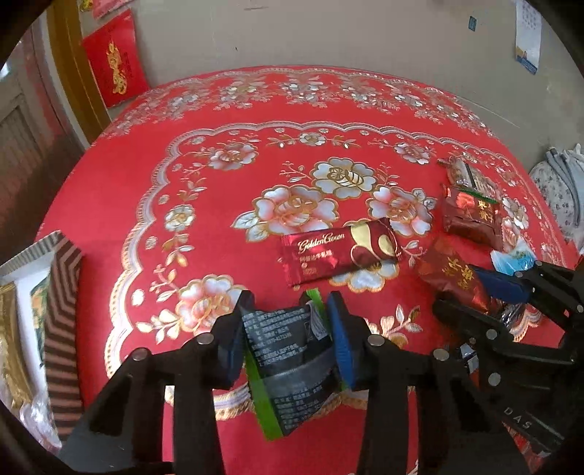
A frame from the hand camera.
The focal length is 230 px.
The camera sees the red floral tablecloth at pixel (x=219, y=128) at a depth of 23.4 centimetres.
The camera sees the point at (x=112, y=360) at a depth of 10.2 centimetres.
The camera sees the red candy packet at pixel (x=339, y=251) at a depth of 14.0 centimetres.
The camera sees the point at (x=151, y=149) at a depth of 22.1 centimetres.
